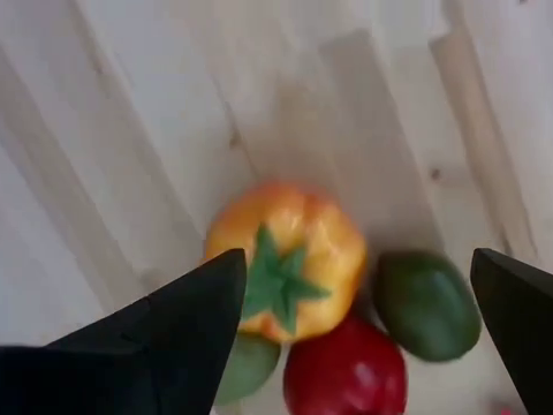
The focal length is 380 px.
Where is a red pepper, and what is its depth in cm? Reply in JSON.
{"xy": [347, 370], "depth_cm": 18.7}
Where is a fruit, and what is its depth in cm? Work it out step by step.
Position in the image: (423, 299)
Edges: (398, 251), (452, 359)
Apparent span = sqrt((452 - 398)**2 + (359 - 251)**2) = 121 px
Physical span ~ 6.5 cm
Depth = focal length * physical span / apparent span = 380 * 6.5 / 121 = 20.4 cm
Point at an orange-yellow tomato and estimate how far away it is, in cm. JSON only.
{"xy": [305, 220], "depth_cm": 17.4}
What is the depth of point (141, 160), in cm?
20.8
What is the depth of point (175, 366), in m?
0.07
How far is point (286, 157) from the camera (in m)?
0.22
